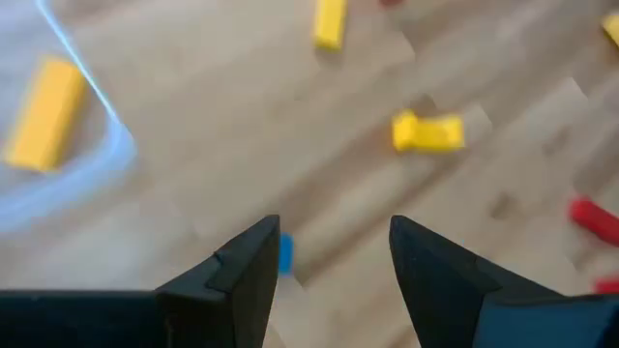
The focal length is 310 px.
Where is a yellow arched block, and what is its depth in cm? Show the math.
Pixel: (432, 134)
Opposite edges: (393, 130), (462, 130)
Apparent span = 462 - 393 = 69 px
Actual span ~ 7.1 cm
Distance = focal length * actual span / apparent span = 310 * 7.1 / 69 = 31.9 cm
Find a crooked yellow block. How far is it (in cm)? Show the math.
Pixel: (35, 146)
Opposite edges: (27, 168), (70, 64)
Apparent span = sqrt((70 - 27)**2 + (168 - 64)**2) = 113 px
Actual span ~ 9.0 cm
Distance = focal length * actual span / apparent span = 310 * 9.0 / 113 = 24.7 cm
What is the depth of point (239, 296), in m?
0.060
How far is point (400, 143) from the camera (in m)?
0.316
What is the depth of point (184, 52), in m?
0.297
